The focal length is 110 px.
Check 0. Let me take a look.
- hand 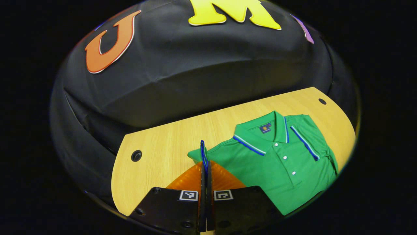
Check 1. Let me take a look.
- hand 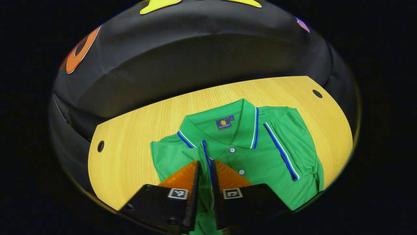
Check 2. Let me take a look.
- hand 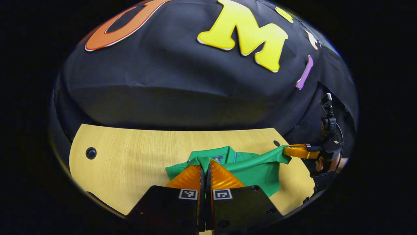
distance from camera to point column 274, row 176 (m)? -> approximately 0.261 metres
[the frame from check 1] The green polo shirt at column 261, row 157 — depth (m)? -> approximately 0.143 metres
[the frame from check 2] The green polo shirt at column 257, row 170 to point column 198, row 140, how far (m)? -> approximately 0.237 metres
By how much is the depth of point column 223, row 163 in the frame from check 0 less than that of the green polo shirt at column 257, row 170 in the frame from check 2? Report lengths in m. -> 0.065 metres
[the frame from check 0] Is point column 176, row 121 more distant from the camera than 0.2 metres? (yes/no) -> yes
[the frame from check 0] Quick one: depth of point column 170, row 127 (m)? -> approximately 0.351 metres
